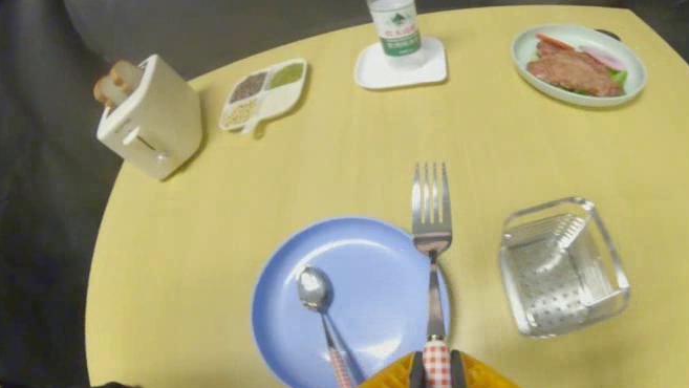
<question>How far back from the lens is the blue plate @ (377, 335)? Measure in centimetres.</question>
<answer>30.2 centimetres</answer>
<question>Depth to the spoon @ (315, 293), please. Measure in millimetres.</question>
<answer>338 millimetres</answer>
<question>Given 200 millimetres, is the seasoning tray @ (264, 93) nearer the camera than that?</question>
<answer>No</answer>
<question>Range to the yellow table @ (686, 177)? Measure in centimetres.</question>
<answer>25.4 centimetres</answer>
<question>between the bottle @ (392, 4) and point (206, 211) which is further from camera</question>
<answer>Point (206, 211)</answer>
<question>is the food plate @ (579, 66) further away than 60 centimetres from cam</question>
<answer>No</answer>
